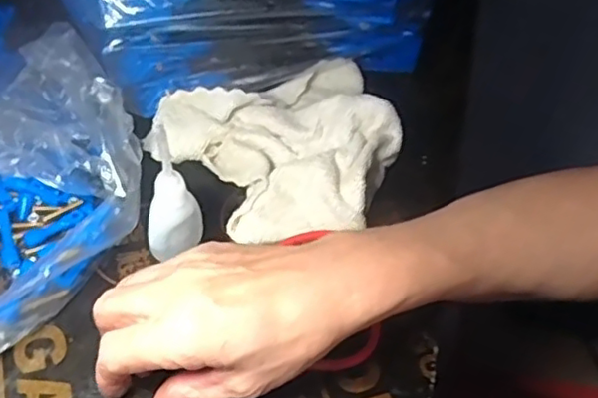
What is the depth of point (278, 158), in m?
0.396
